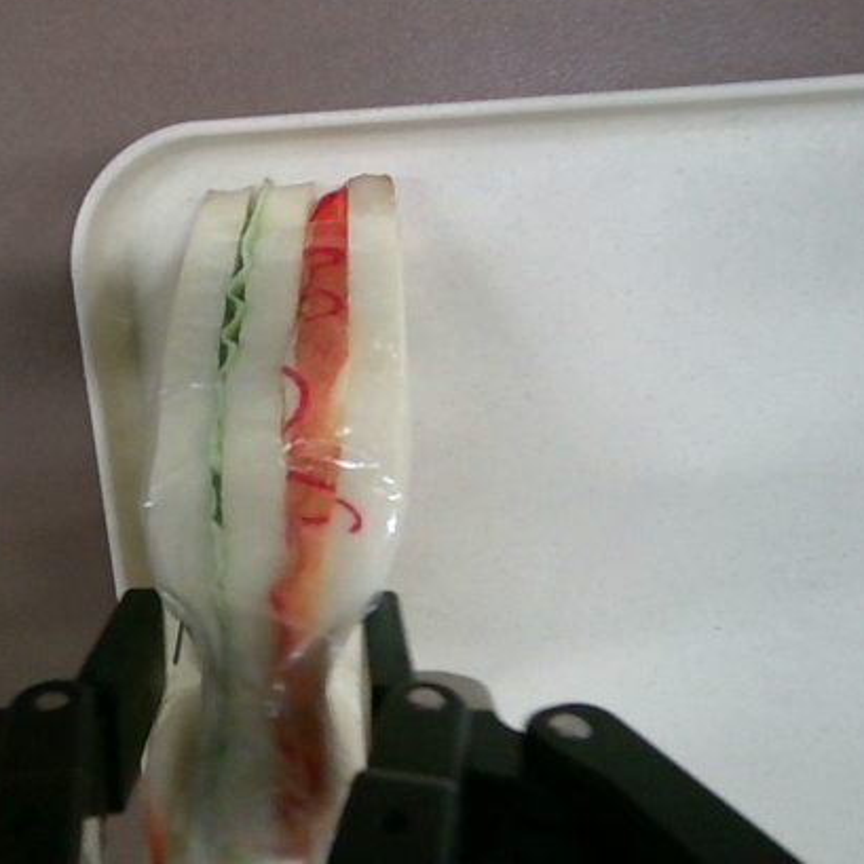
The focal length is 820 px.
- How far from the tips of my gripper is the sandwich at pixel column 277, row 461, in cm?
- Estimated at 4.2 cm.
